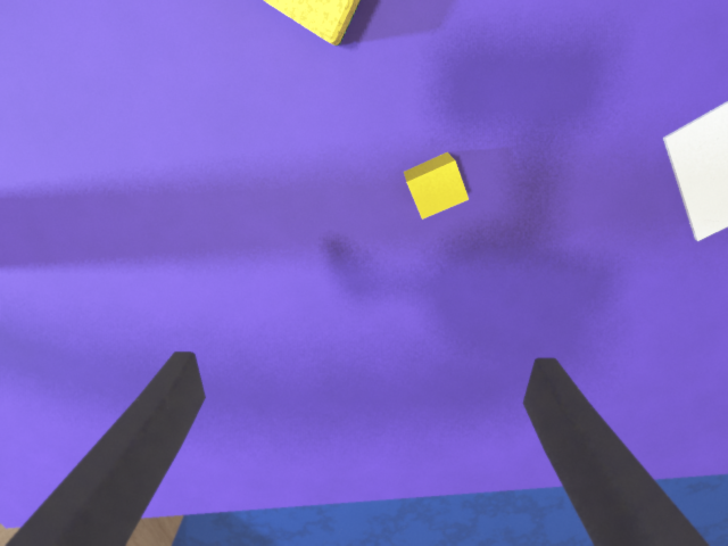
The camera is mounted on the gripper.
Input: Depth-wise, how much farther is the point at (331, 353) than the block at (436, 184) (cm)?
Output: 8.4
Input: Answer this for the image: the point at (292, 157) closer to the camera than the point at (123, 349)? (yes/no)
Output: yes
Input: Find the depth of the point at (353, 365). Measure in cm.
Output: 30.8
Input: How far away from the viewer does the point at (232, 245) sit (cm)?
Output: 26.2
